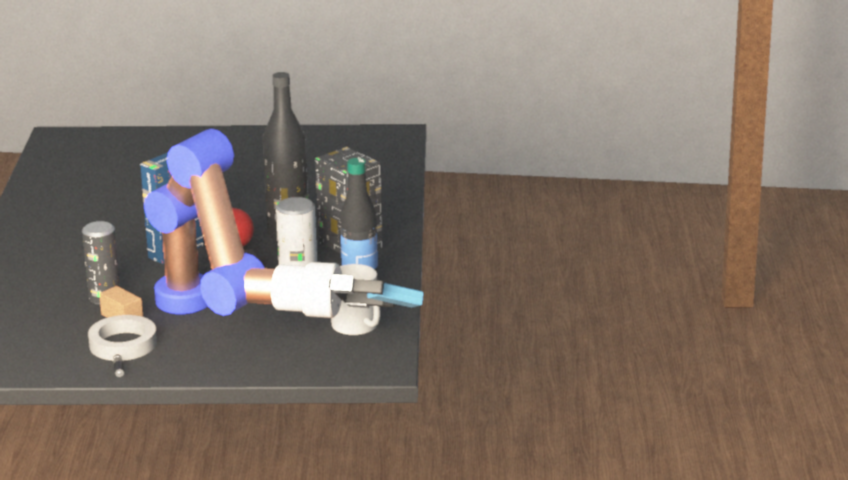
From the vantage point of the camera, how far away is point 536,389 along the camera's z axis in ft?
15.332

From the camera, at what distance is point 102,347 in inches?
125.66

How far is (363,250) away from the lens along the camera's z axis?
10.994 ft

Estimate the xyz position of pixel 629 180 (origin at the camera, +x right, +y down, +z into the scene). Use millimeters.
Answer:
(584, -169, 5709)

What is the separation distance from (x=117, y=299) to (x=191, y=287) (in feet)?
0.408

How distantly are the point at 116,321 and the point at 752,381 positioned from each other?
6.293 ft

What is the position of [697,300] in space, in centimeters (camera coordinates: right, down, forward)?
(68.8, 15.2, 505.5)

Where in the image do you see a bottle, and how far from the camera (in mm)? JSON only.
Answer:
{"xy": [358, 220], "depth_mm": 3325}

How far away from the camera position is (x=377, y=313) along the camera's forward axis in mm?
3215

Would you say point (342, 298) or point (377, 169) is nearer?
point (342, 298)

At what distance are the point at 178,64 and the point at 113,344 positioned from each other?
265.1 centimetres

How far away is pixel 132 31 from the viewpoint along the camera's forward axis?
18.781 ft

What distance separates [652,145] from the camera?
5.654m

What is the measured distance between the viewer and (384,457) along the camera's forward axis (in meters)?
4.420

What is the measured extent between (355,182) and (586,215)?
226.6cm

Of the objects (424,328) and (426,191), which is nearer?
(424,328)

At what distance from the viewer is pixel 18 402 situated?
10.269 feet

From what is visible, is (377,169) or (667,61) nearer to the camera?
(377,169)
